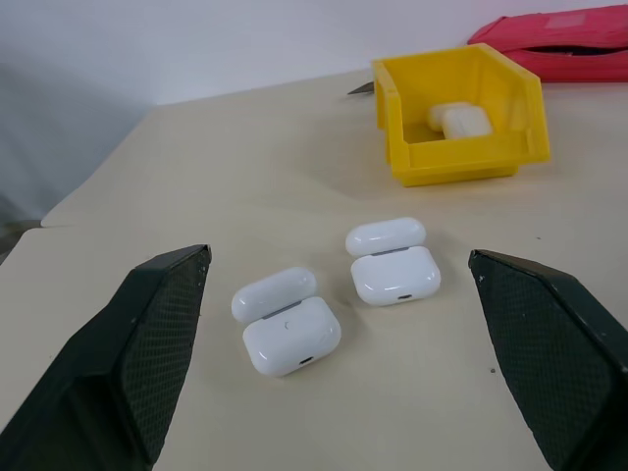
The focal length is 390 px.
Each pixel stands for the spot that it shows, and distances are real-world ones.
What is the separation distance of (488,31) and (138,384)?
2.270 feet

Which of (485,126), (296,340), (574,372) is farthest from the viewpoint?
(485,126)

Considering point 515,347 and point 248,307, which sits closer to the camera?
point 515,347

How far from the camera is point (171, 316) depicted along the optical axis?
0.246ft

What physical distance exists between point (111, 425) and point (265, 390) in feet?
0.516

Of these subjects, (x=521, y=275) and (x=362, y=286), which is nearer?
(x=521, y=275)

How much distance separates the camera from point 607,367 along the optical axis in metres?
0.057

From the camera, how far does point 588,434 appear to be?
60mm

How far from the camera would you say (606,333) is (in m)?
0.060

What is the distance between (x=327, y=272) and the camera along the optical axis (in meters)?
0.275

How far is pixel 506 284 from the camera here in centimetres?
8.5

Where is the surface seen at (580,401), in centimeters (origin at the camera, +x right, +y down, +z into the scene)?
(4.4, 2.7, 6.2)

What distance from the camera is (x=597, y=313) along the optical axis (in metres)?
0.064

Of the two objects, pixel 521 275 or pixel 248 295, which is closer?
pixel 521 275

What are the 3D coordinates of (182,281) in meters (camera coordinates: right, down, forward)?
(-0.027, 0.009, 0.082)

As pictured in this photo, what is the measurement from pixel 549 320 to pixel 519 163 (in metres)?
0.269

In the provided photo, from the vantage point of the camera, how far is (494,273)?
90 millimetres

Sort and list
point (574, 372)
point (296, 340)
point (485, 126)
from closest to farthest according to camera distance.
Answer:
1. point (574, 372)
2. point (296, 340)
3. point (485, 126)

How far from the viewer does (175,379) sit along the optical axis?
0.077 meters

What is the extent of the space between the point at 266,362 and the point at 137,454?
0.467 ft

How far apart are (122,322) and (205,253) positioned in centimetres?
3.9

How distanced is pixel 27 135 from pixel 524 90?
36.43 inches

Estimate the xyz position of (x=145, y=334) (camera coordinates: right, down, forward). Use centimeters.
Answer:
(-2.8, 1.6, 6.4)
